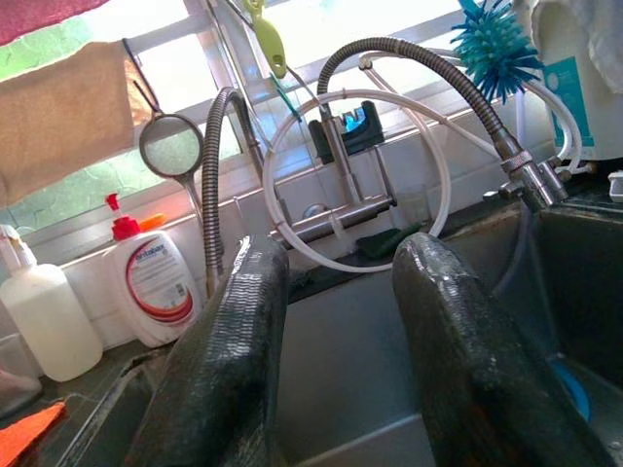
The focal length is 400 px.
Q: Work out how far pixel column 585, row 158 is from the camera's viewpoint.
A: About 445 millimetres.
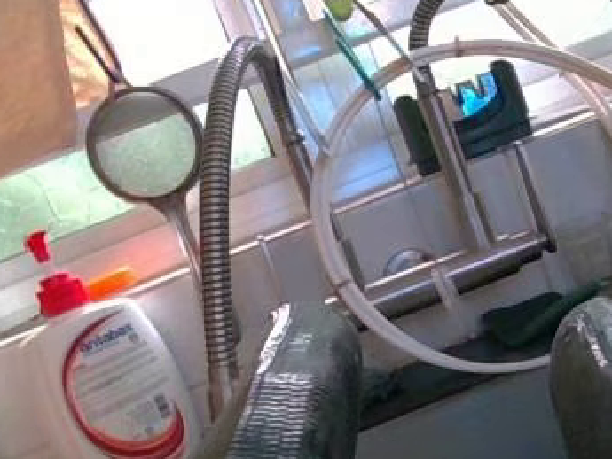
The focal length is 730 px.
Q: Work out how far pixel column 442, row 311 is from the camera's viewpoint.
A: About 482 millimetres.
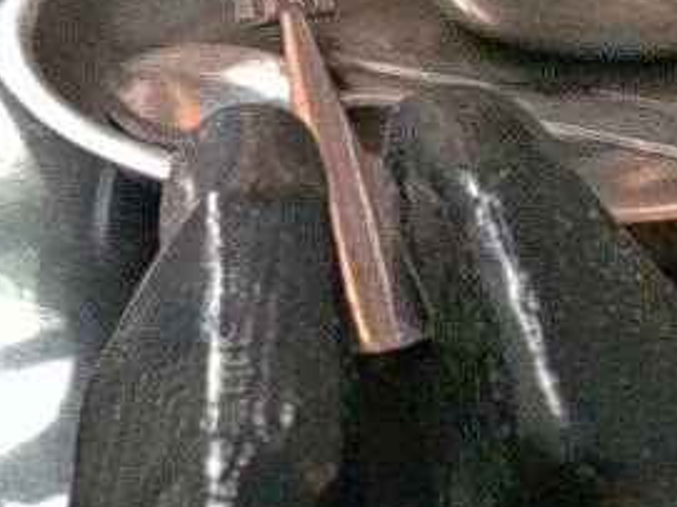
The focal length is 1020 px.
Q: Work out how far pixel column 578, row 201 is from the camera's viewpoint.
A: About 75 millimetres.
